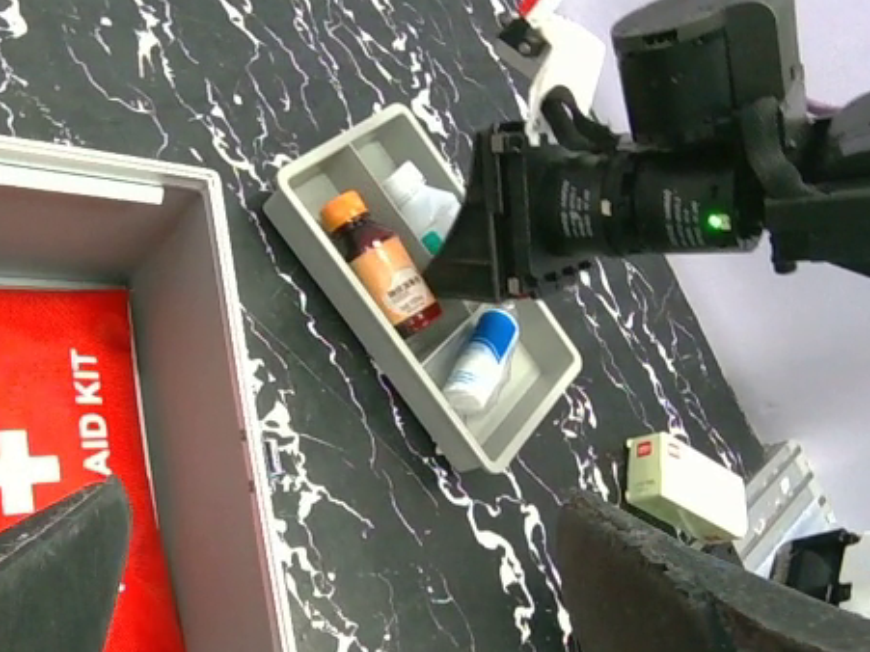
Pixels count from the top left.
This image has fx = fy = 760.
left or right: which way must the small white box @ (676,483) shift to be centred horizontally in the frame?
left
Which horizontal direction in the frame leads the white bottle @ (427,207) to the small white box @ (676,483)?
right
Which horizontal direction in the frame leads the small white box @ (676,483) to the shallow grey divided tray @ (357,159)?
left
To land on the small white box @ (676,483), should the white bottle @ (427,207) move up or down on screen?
down
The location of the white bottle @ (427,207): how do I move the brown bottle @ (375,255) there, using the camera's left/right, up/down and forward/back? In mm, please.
38 right, 43 up and 48 forward
